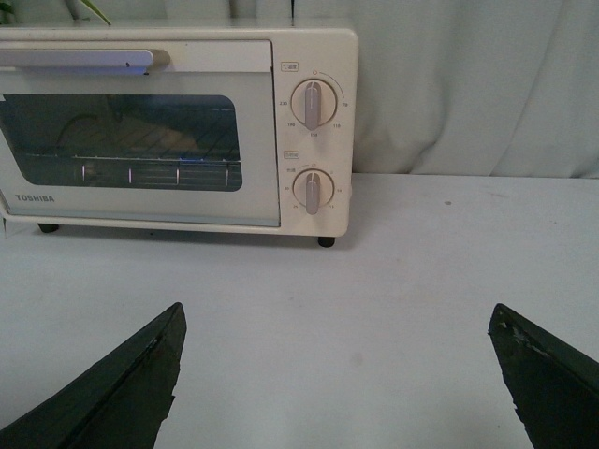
**Distance of the cream-white boxy TOSHIBA toaster oven located at (186, 200) from the lens? [inches] Tell me briefly.**
Somewhere near 14.0 inches.

**am i right that pixel (300, 14) is further from camera than pixel (88, 296)
True or false?**
true

**Checking: how far is the cream-white boxy TOSHIBA toaster oven located at (186, 200) from the pale grey counter located at (420, 282)? [inches] Answer in a sentence.**
The distance is about 9.2 inches.

**From the camera, how far is the pale grey counter located at (420, 282)? [inches] Tell me briefly.**
Roughly 13.6 inches.

**Camera-to-pixel (413, 252) range? [inches] Tell me briefly.**
Depth: 15.3 inches.

**What depth would a depth sensor at the camera report for pixel (297, 325)? [inches] Answer in a sentence.**
Its depth is about 11.8 inches.

**What's the depth to pixel (147, 271)? [inches] Answer in a sentence.**
Pixel (147, 271) sits about 14.1 inches away.

**What's the distance to pixel (224, 253) from the camera position? [inches] Tell me briefly.**
Approximately 15.1 inches.

